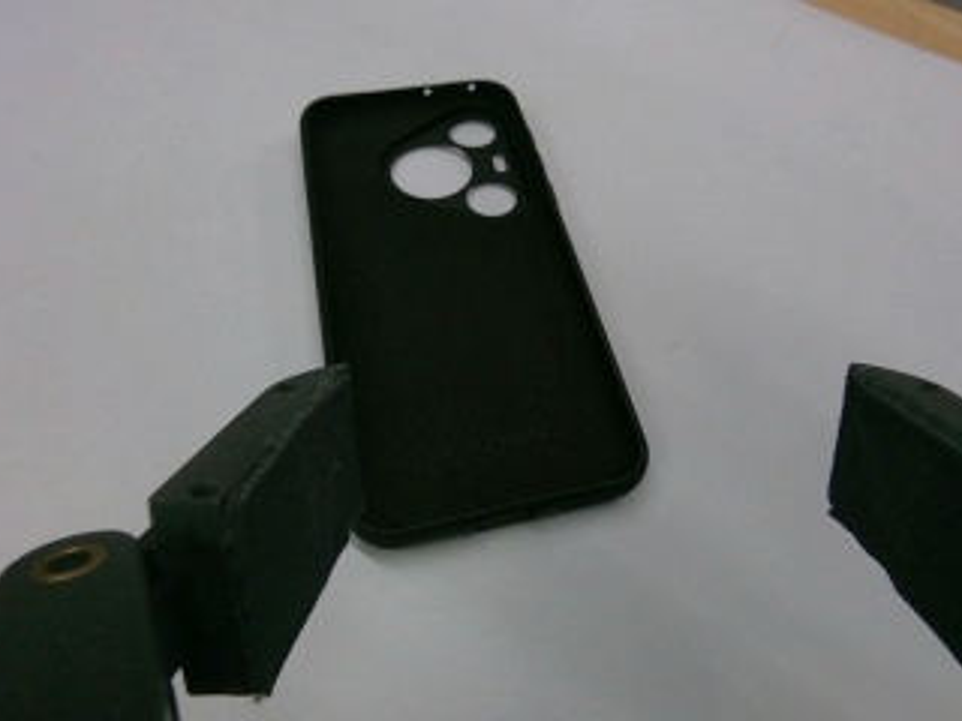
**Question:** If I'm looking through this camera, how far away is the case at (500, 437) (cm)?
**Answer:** 17.7 cm

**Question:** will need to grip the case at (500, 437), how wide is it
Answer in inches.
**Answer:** 3.2 in

